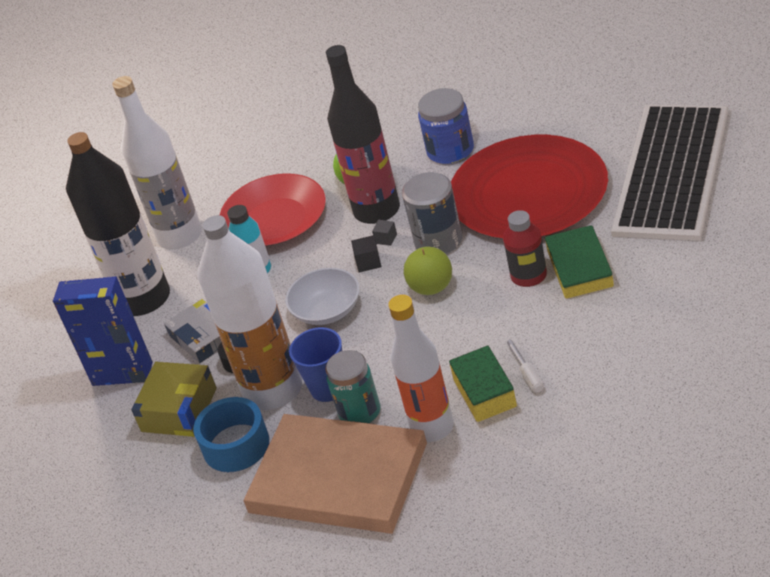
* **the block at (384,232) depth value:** 236 centimetres
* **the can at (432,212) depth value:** 228 centimetres
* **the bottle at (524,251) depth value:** 221 centimetres
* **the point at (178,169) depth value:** 240 centimetres
